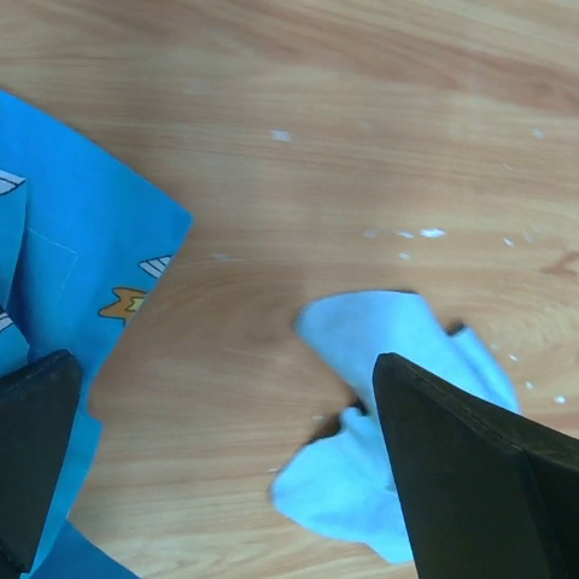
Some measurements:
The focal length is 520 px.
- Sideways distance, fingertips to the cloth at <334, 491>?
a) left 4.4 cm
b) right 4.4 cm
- b) right 4.4 cm
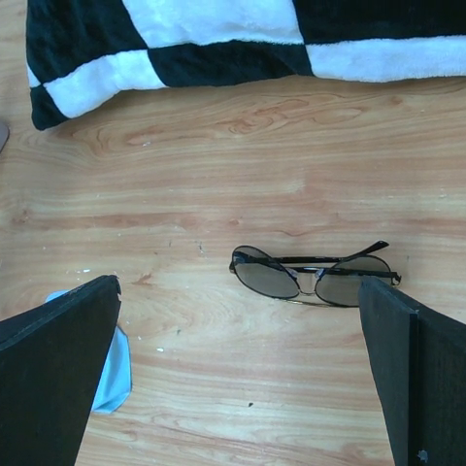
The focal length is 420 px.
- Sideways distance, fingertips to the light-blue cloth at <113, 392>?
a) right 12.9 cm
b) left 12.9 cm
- b) left 12.9 cm
